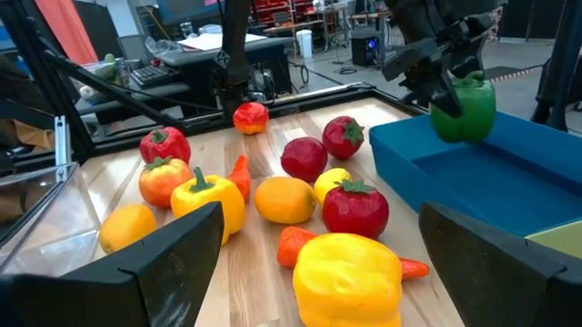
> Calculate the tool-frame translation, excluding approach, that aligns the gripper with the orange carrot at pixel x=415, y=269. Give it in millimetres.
Right by 95 millimetres, down by 121 millimetres.
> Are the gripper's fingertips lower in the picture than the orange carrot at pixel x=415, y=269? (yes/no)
No.
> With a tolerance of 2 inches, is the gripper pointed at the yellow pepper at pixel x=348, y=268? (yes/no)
No.
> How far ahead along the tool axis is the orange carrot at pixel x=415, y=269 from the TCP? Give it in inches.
4.6 inches.
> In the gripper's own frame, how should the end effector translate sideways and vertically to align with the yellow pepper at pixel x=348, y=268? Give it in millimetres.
Right by 27 millimetres, down by 85 millimetres.
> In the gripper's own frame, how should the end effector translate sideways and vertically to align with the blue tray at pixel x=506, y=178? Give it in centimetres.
Right by 26.3 centimetres, down by 9.2 centimetres.
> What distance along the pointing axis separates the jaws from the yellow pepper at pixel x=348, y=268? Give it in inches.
2.9 inches.
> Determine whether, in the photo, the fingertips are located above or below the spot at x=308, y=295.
Above.
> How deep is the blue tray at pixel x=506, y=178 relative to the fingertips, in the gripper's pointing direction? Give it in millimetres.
257 millimetres.
